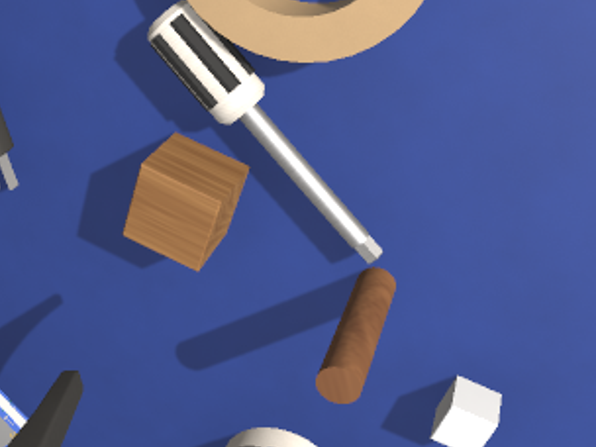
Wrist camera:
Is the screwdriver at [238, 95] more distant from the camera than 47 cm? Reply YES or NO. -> NO
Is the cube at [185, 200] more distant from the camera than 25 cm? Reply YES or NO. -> YES
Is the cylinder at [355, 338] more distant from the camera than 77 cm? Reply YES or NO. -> NO
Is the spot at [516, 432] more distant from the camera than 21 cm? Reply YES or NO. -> YES
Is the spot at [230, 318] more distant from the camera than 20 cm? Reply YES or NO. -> YES
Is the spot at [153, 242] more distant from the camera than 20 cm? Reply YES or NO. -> YES
